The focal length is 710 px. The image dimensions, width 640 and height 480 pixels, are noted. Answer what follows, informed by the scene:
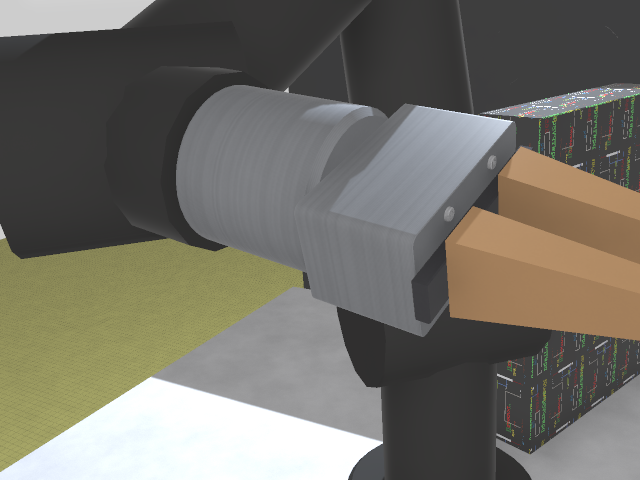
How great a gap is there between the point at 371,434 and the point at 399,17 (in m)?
0.39

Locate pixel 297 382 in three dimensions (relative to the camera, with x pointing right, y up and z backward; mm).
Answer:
(-24, -152, -758)

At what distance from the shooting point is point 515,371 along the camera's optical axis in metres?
0.60

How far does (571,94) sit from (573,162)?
103 mm

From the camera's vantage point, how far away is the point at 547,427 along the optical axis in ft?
2.04

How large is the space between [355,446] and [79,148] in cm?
42.8

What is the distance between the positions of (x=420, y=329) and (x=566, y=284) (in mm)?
52

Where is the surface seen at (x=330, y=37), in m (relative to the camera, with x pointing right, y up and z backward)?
(0.006, 0.118, -0.415)

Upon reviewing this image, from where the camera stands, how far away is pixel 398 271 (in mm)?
232

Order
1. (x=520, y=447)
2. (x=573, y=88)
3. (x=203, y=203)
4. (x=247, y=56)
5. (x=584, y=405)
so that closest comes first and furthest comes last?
(x=203, y=203) < (x=247, y=56) < (x=520, y=447) < (x=584, y=405) < (x=573, y=88)

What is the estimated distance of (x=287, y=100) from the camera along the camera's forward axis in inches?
11.08

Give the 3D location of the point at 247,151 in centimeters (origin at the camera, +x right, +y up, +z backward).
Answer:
(-2.8, 3.4, -27.0)

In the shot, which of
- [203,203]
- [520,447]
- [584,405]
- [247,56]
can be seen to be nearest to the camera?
[203,203]

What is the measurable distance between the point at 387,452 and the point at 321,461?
12.8 centimetres

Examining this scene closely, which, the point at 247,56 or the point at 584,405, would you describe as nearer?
the point at 247,56

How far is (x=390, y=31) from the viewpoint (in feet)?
1.45

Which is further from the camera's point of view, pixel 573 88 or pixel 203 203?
pixel 573 88

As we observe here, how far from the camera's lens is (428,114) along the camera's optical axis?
0.28m

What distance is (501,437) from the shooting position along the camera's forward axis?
63.2 centimetres

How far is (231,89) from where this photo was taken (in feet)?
0.98

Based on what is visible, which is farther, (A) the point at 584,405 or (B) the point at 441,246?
(A) the point at 584,405

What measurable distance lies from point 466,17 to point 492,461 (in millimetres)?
529

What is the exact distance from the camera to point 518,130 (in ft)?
1.77
